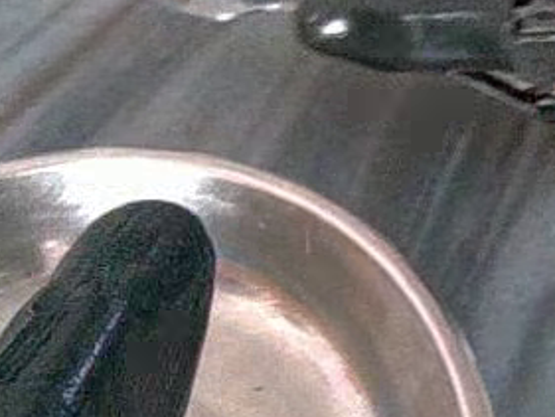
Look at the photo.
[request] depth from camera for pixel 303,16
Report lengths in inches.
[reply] ~9.3 in
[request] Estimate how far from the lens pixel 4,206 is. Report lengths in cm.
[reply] ~19.8 cm
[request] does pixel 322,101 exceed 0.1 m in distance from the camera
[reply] yes
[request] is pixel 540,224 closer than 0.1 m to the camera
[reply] no
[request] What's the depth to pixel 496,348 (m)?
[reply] ~0.190 m
